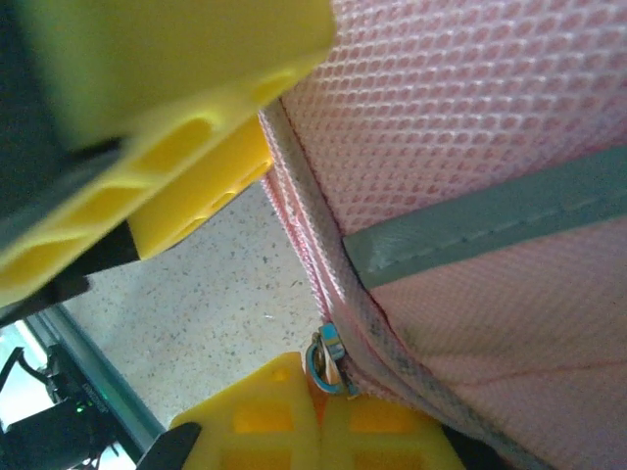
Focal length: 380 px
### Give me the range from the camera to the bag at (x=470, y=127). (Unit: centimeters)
5.5 centimeters

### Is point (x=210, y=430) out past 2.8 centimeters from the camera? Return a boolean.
True

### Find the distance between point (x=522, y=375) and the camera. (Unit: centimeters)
6.0 centimeters

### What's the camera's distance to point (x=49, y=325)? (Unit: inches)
17.5 inches

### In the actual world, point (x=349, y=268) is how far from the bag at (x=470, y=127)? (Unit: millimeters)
30 millimeters

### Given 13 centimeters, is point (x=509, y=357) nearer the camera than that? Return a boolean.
True

